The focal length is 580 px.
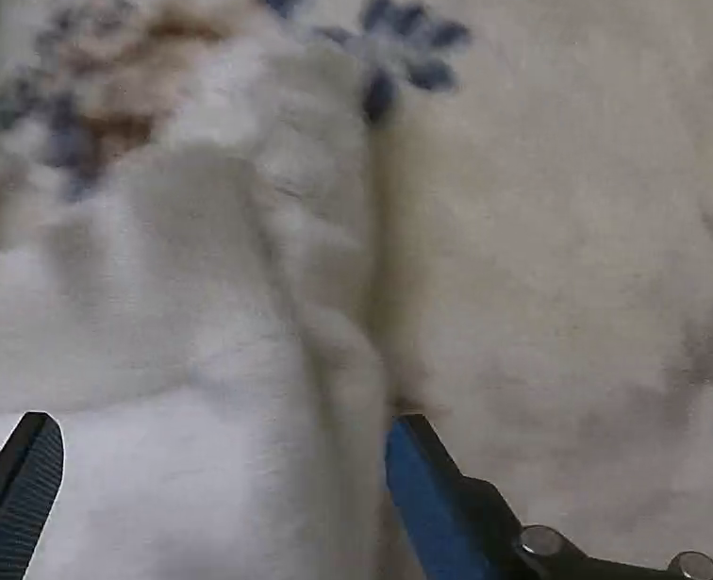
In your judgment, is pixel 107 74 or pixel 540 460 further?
pixel 107 74

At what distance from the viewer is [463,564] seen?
8.2cm

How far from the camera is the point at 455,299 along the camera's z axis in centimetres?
16.9

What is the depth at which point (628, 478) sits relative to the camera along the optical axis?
0.139m

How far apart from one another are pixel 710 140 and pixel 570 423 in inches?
3.93

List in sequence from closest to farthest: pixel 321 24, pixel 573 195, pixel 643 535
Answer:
pixel 643 535 < pixel 573 195 < pixel 321 24

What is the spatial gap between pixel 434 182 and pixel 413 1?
0.253ft

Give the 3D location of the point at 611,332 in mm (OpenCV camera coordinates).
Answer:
(73, 12, 153)

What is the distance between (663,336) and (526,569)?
98mm

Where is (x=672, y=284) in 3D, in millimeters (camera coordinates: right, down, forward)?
(93, -1, 150)

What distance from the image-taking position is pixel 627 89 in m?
0.171

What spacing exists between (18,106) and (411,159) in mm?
206

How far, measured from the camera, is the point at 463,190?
0.177 metres

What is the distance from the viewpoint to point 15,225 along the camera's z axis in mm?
231

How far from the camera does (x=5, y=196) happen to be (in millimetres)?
237

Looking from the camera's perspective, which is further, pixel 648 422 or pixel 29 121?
pixel 29 121

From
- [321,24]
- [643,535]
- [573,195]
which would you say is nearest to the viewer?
[643,535]

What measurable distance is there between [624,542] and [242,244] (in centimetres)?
14.1

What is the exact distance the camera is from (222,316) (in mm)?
165

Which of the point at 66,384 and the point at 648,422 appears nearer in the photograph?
the point at 648,422

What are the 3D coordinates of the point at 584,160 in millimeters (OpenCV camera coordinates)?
(73, -39, 168)

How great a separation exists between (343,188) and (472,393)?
0.074 metres

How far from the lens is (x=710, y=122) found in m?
0.161
